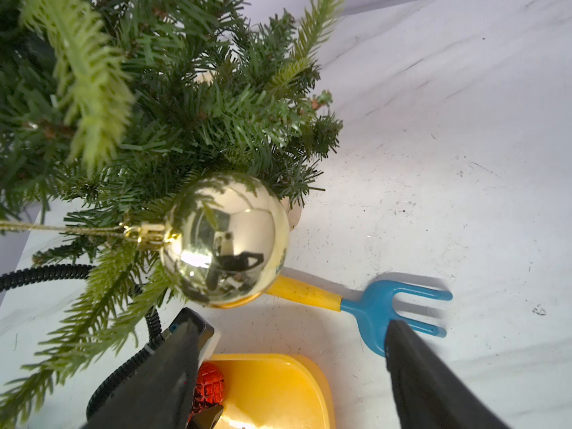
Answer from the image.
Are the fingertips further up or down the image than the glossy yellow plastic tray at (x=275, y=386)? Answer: up
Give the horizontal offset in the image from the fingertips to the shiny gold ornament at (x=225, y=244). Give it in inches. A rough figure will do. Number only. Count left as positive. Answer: 1
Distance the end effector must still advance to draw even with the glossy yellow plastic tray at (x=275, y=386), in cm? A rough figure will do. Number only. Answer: 13
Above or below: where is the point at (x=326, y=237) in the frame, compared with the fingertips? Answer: above
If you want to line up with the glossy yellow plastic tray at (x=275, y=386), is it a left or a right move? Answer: left
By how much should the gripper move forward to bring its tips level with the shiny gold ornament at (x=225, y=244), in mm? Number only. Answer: 27
